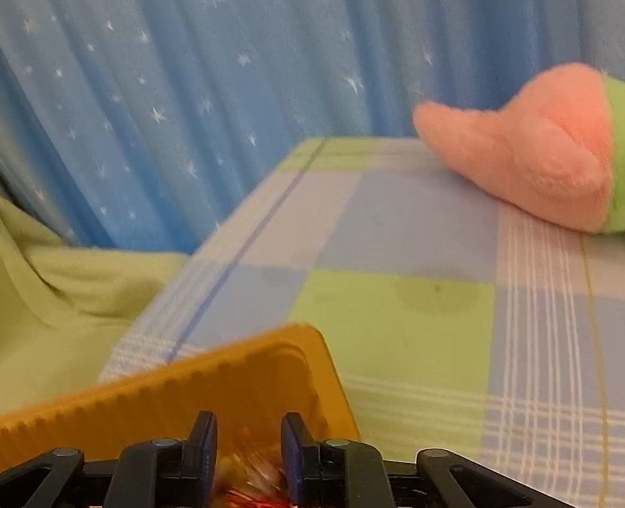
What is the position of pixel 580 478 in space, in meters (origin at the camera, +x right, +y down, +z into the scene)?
(0.149, 0.111, 0.188)

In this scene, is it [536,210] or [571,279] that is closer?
[571,279]

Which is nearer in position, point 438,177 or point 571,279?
point 571,279

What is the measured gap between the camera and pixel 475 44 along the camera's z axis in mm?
513

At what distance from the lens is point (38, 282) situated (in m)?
0.95

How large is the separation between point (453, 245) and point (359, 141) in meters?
0.25

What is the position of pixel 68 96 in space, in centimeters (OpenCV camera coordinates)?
(-47.7, -34.0, 78.4)

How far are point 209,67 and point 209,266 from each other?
1.276 feet

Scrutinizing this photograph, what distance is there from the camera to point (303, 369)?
22.0 cm

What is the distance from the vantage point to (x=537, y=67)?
0.53 meters

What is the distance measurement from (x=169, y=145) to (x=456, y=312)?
1.990ft

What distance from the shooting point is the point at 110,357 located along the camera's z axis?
1.093 ft

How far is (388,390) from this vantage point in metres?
0.26

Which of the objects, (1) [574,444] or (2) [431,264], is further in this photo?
(2) [431,264]

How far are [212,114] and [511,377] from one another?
2.013 ft

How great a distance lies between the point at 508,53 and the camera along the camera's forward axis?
52.4 cm

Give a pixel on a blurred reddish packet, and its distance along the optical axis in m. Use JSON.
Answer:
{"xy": [255, 492], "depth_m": 0.197}

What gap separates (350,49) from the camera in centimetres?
54.2
